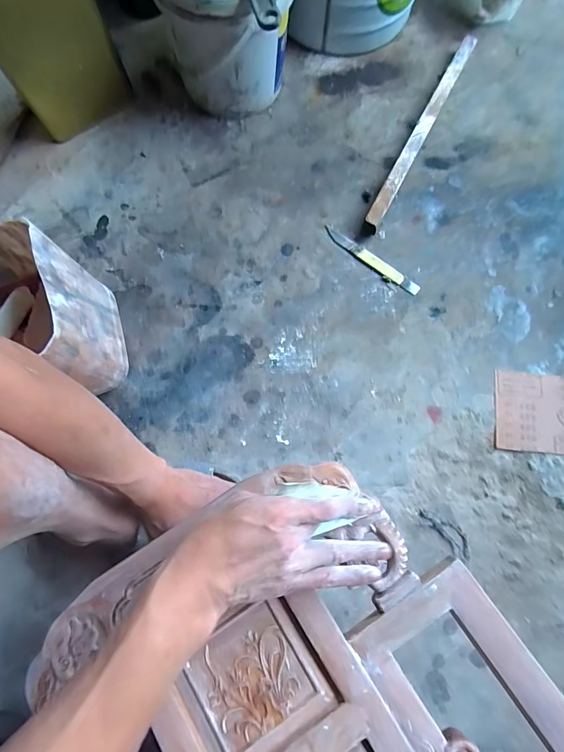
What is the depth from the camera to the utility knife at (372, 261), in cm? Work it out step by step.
Edges: (324, 228), (417, 294)
Physical size across the view ~ 18.2 cm
Size in pixels = sqrt((417 - 324)**2 + (294 - 228)**2) = 114 px
Focal length ~ 380 px
Depth = focal length * physical size / size in pixels = 380 * 18.2 / 114 = 60.7 cm
